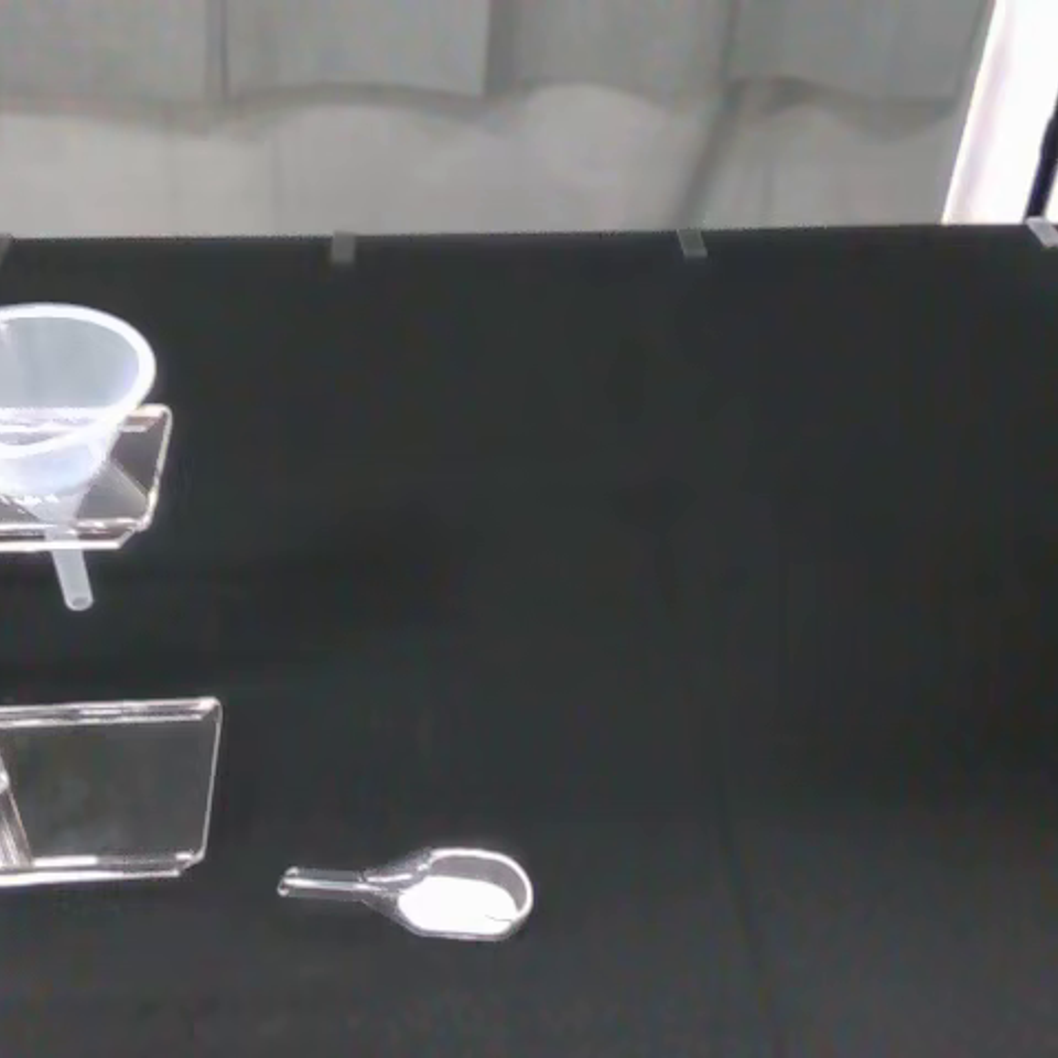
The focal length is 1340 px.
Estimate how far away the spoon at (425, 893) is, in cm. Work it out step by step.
True size ≈ 10.9 cm
Edge pixels: (278, 893), (534, 893)
Apparent size = 534 − 278 = 256 px
Depth = focal length × true size ÷ apparent size = 1340 × 10.9 ÷ 256 = 57.1 cm
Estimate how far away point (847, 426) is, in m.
0.852
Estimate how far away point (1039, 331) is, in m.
0.944
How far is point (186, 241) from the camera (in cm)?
102.7
